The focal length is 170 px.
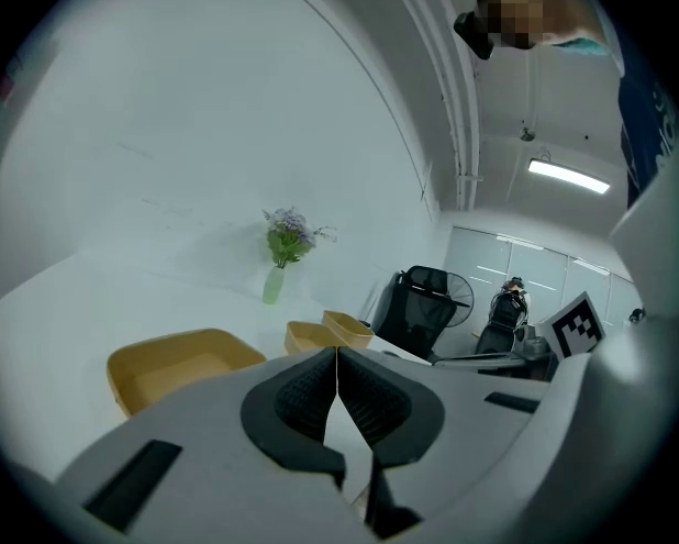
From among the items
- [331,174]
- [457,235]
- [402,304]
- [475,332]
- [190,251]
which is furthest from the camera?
[457,235]

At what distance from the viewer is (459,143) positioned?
4.646 feet

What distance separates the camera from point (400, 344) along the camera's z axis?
1.235 meters

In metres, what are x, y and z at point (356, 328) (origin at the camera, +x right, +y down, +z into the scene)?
(0.056, 0.183, 0.524)

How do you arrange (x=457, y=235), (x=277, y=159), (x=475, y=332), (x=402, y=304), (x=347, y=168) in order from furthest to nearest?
(x=457, y=235)
(x=475, y=332)
(x=402, y=304)
(x=347, y=168)
(x=277, y=159)

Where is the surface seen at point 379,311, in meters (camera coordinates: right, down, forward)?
(0.403, 0.398, 1.621)

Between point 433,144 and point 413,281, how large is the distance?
2076 millimetres

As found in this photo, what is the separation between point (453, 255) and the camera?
2793 mm

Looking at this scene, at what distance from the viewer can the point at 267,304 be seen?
52.4cm

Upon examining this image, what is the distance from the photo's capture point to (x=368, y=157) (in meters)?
0.892

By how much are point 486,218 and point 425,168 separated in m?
1.865

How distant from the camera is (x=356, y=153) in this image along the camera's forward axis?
802 millimetres

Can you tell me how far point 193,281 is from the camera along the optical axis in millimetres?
419

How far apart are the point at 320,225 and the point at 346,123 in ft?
1.883

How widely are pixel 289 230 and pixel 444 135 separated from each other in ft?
9.512

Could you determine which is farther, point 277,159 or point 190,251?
point 277,159

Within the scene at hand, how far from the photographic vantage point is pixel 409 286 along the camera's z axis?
1413 millimetres

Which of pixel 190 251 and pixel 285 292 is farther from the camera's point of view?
pixel 285 292

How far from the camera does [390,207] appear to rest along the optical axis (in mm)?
1249

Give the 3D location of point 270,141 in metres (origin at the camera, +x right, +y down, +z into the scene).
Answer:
(-0.240, -0.462, 0.466)

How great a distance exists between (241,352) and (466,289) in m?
2.906

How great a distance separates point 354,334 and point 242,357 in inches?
11.57
